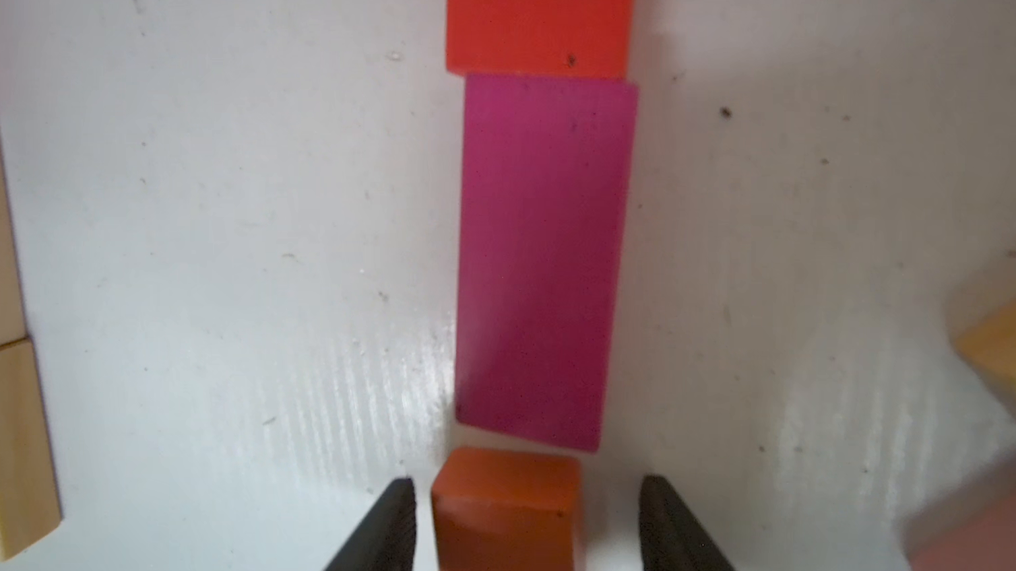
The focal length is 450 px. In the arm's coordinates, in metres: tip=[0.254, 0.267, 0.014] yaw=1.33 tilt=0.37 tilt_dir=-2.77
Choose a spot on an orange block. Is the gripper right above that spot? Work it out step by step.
Orange block: pixel (505, 553)
Where the gripper would land: (523, 509)
Error right in the picture ≈ -0.002 m
Error up in the picture ≈ -0.004 m
Picture right, in the arm's axes = (cos(yaw), sin(yaw)) = (cos(1.33), sin(1.33)) = (0.238, 0.971)
Picture up, in the arm's axes = (-sin(yaw), cos(yaw)) = (-0.971, 0.238)
Move = error right · picture right + error up · picture up = -0.002 · (0.238, 0.971) + (-0.004) · (-0.971, 0.238) = (0.003, -0.003) m
New position = tip + move = (0.254, 0.267) + (0.003, -0.003) = (0.257, 0.264) m
Distance to move = √(0.003² + (-0.003)²) = 0.004 m
Lined up (within 0.02 m)? 0.004 < 0.02, so yes
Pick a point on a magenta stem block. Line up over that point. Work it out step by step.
Magenta stem block: pixel (540, 259)
Where the gripper would land: (523, 509)
Error right in the picture ≈ 0.004 m
Error up in the picture ≈ 0.050 m
Picture right, in the arm's axes = (cos(yaw), sin(yaw)) = (cos(1.33), sin(1.33)) = (0.238, 0.971)
Picture up, in the arm's axes = (-sin(yaw), cos(yaw)) = (-0.971, 0.238)
Move = error right · picture right + error up · picture up = 0.004 · (0.238, 0.971) + 0.050 · (-0.971, 0.238) = (-0.048, 0.016) m
New position = tip + move = (0.254, 0.267) + (-0.048, 0.016) = (0.206, 0.283) m
Distance to move = √((-0.048)² + 0.016²) = 0.051 m
Lined up before moving (within 0.02 m)? 0.051 ≥ 0.02, so no
